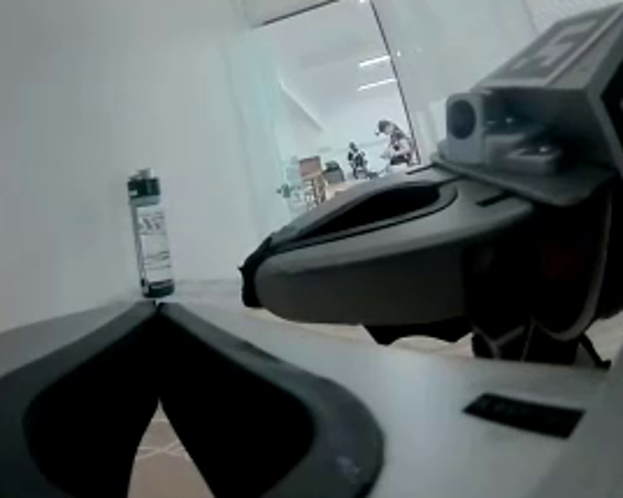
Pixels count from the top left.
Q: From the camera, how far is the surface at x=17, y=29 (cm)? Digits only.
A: 37.9
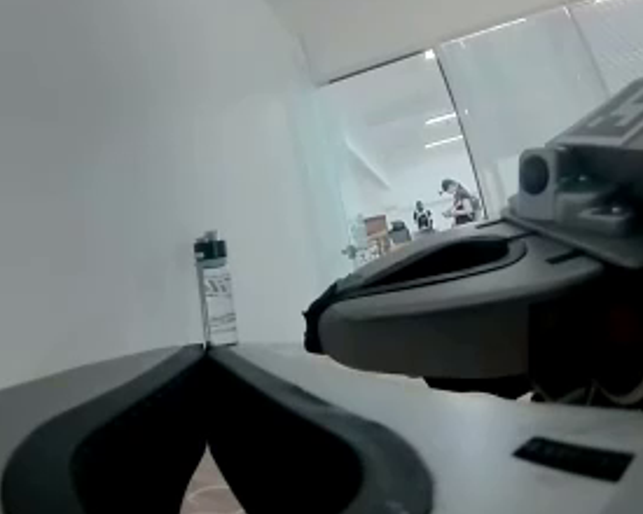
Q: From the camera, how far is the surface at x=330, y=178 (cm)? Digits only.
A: 207.2
